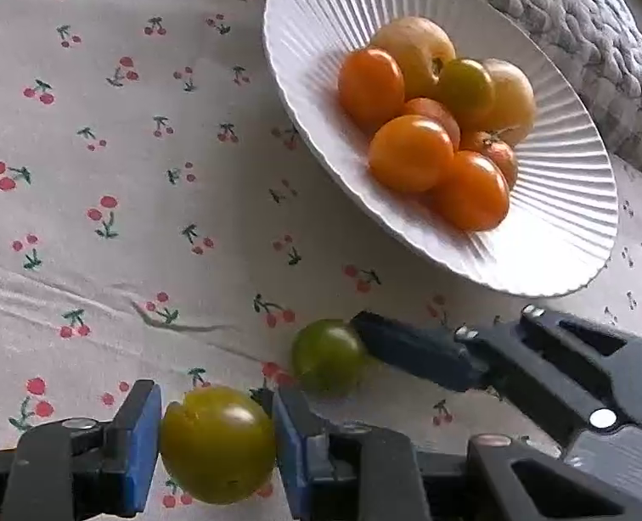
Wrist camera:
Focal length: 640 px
1. Distance, point x=494, y=46 to the yellow-green tomato at x=217, y=444? Answer in a sentence.
The straight-line distance between point x=494, y=46 and the yellow-green tomato at x=217, y=444 is 31.3 cm.
2. Distance, point x=471, y=17 to point x=352, y=209? Answer in a sentence.
The straight-line distance between point x=471, y=17 and point x=352, y=209 is 16.1 cm.
3. Distance, point x=576, y=51 to point x=531, y=356? Answer in a sentence.
The straight-line distance between point x=576, y=51 and point x=531, y=356 is 28.2 cm.
4. Distance, point x=573, y=242 to point x=419, y=438? Answer in a sentence.
The straight-line distance between point x=573, y=242 and point x=419, y=438 is 12.8 cm.
